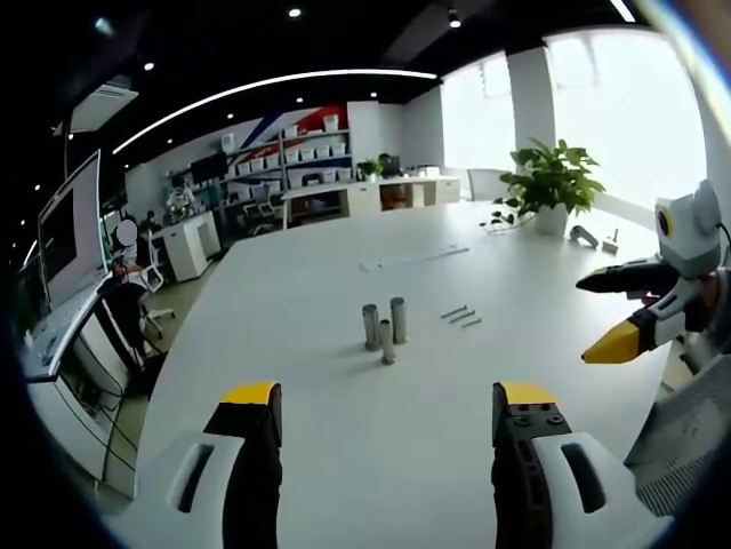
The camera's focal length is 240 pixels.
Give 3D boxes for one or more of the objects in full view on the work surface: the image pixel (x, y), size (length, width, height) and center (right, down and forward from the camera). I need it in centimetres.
metal cylinder: [388, 356], [1.6, 0.9, 6.1], [2.7, 8.6, 28.3] cm

